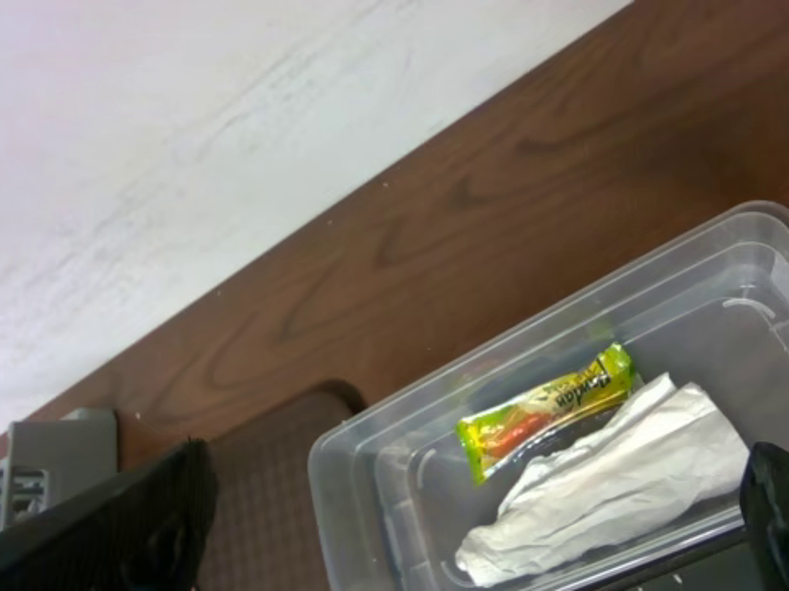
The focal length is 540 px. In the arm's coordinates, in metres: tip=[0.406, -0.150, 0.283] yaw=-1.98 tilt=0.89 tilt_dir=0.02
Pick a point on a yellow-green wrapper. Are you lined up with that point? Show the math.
Yellow-green wrapper: at (587, 391)
Spot straight below the gripper: (678, 490)
Error right in the image ≈ -0.050 m
Error up in the image ≈ 0.062 m
Image right, in the arm's axes = (cos(yaw), sin(yaw)) = (cos(-1.98), sin(-1.98)) = (-0.398, -0.917)
Image up, in the arm's axes = (-sin(yaw), cos(yaw)) = (0.917, -0.398)
Move = error right × image right + error up × image up = -0.050 × (-0.398, -0.917) + 0.062 × (0.917, -0.398) = (0.077, 0.021) m
New position = tip + move = (0.406, -0.150) + (0.077, 0.021) = (0.483, -0.129) m
Length of the move = √(0.077² + 0.021²) = 0.080 m
Lined up (within 0.02 m)? 0.080 ≥ 0.02, so no
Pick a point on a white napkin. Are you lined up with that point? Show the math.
White napkin: at (599, 493)
Spot straight below the gripper: (678, 490)
Error right in the image ≈ -0.047 m
Error up in the image ≈ -0.001 m
Image right, in the arm's axes = (cos(yaw), sin(yaw)) = (cos(-1.98), sin(-1.98)) = (-0.398, -0.917)
Image up, in the arm's axes = (-sin(yaw), cos(yaw)) = (0.917, -0.398)
Move = error right × image right + error up × image up = -0.047 × (-0.398, -0.917) + (-0.001) × (0.917, -0.398) = (0.018, 0.043) m
New position = tip + move = (0.406, -0.150) + (0.018, 0.043) = (0.424, -0.107) m
Length of the move = √(0.018² + 0.043²) = 0.047 m
Lined up (within 0.02 m)? 0.047 ≥ 0.02, so no
